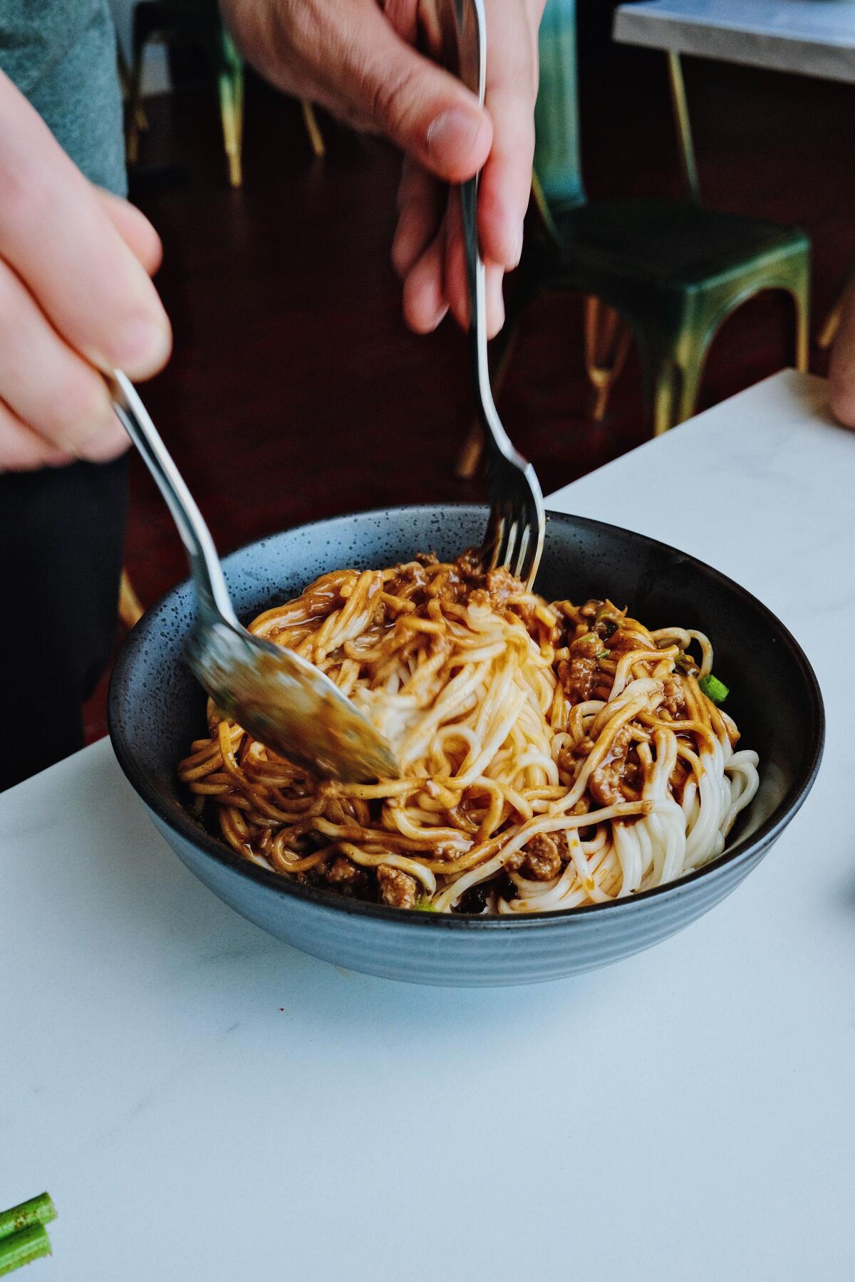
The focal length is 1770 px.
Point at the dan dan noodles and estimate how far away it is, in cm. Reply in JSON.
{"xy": [486, 746], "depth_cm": 57.8}
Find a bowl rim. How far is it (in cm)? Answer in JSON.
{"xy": [491, 918], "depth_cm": 45.1}
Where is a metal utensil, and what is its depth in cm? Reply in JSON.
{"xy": [250, 659], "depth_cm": 50.2}
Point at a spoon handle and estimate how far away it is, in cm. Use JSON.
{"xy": [173, 498], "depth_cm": 47.5}
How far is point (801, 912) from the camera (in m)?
0.544
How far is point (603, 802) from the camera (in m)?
0.555
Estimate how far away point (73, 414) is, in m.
0.436
